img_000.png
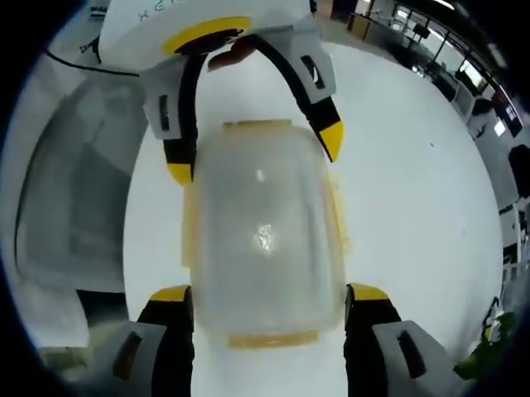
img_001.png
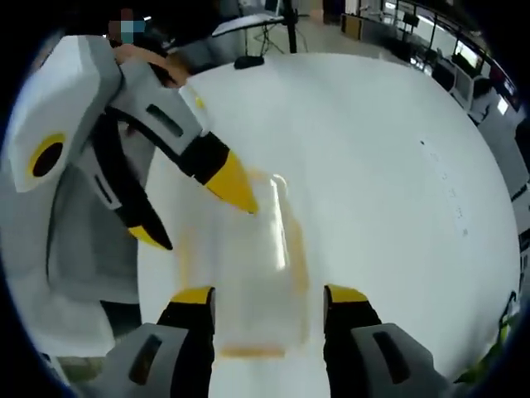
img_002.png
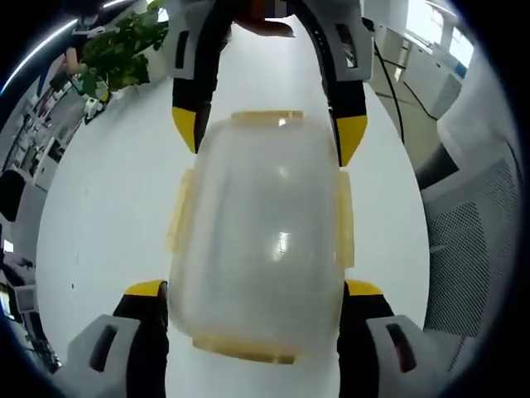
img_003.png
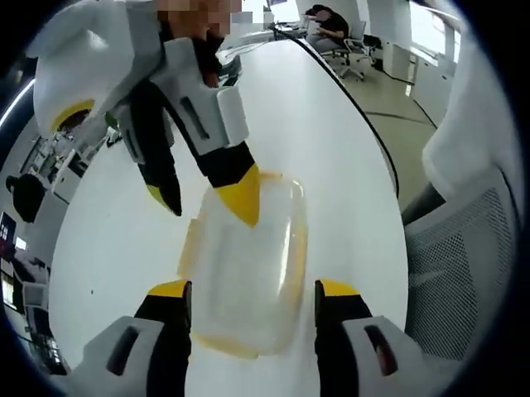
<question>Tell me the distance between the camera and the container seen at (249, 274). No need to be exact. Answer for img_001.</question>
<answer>About 21 centimetres</answer>
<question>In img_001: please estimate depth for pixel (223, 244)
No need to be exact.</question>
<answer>About 23 centimetres</answer>
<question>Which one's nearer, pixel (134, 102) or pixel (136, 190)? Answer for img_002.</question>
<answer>Pixel (136, 190)</answer>
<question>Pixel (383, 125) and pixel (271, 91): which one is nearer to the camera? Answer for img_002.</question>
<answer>Pixel (383, 125)</answer>
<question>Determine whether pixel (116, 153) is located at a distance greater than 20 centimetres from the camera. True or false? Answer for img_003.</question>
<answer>True</answer>
